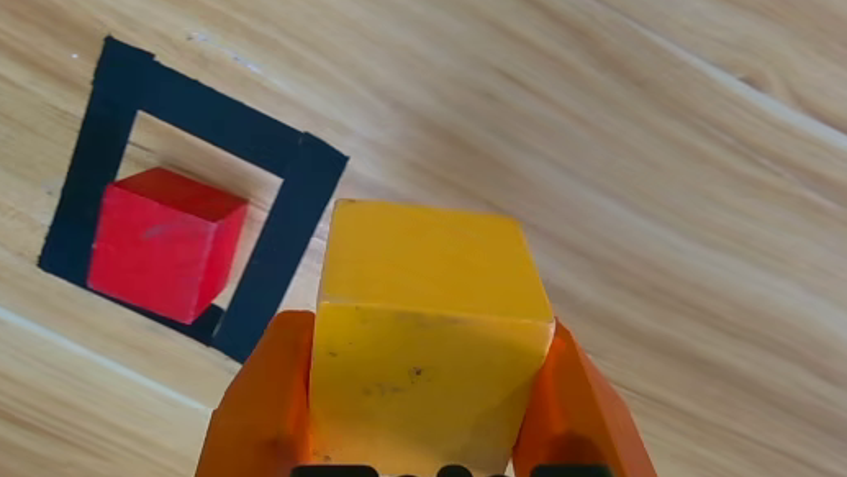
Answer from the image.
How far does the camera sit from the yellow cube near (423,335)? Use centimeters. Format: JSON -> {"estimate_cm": 12.0}
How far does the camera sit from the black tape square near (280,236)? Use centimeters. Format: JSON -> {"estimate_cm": 26.0}
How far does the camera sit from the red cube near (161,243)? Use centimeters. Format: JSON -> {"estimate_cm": 22.1}
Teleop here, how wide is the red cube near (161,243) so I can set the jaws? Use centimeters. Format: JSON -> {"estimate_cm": 5.2}
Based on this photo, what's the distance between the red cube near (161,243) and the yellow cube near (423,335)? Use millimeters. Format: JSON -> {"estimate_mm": 134}
